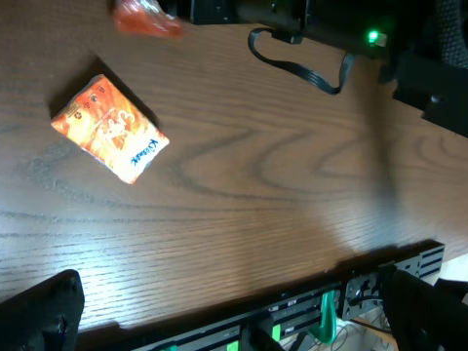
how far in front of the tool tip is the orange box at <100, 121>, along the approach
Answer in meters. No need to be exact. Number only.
0.16
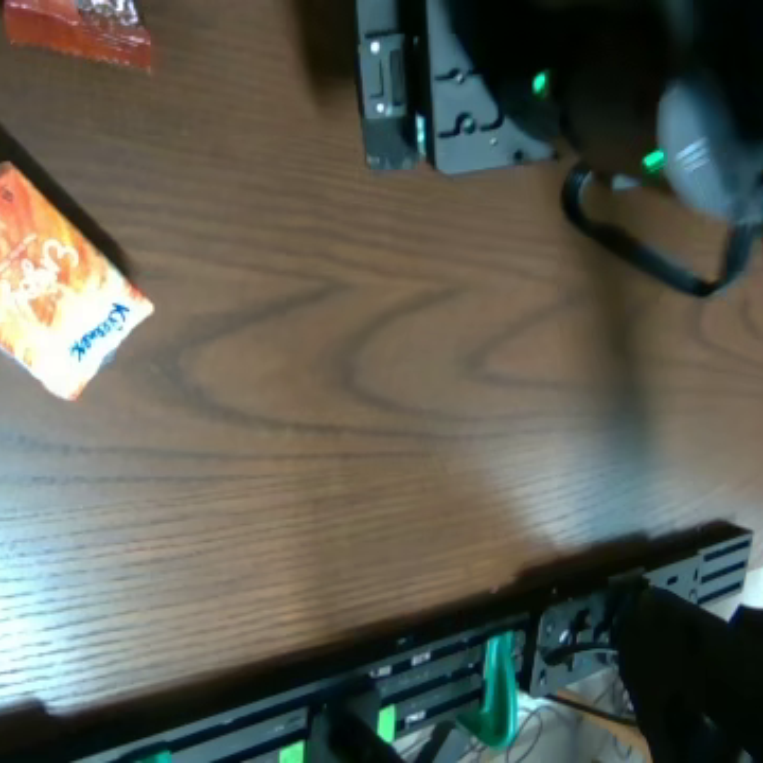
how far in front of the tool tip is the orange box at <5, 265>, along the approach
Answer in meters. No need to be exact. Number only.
0.16
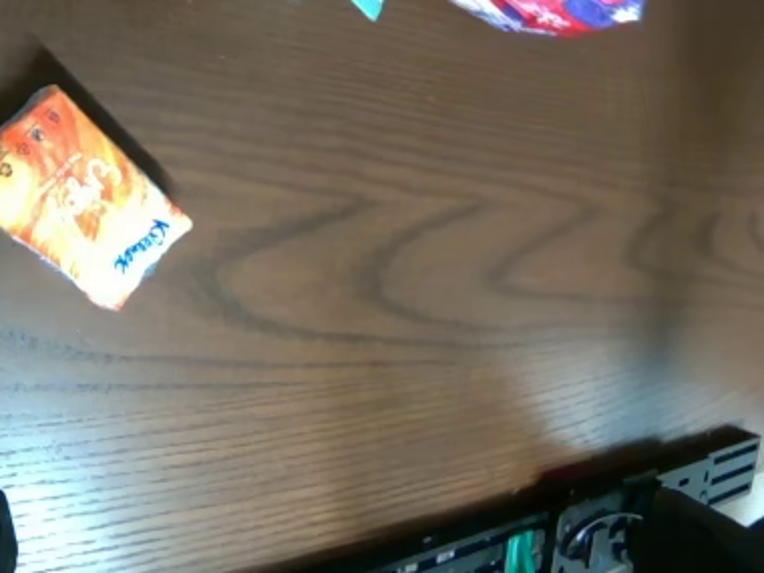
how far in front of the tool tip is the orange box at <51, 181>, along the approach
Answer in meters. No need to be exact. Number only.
0.16
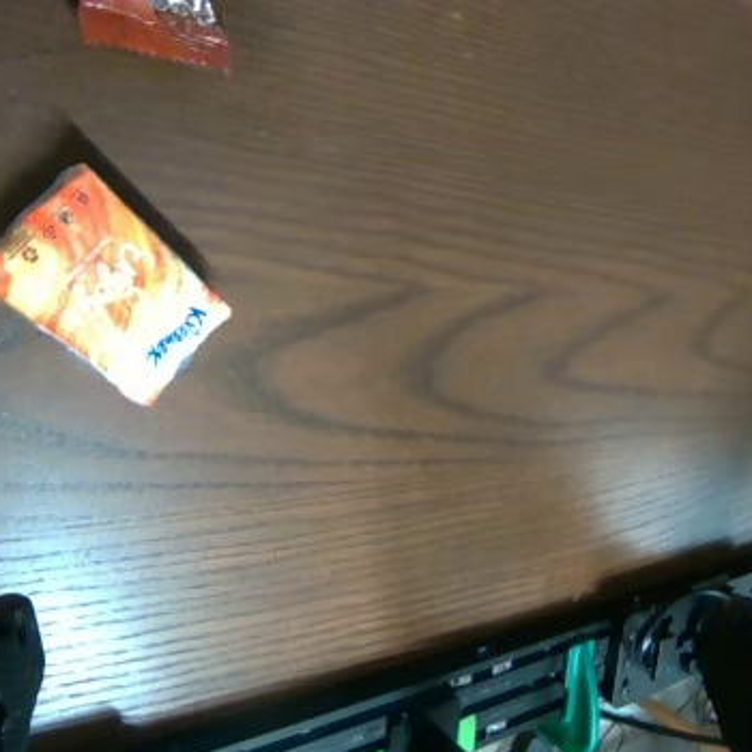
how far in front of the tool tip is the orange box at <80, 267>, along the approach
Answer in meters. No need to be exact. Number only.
0.16
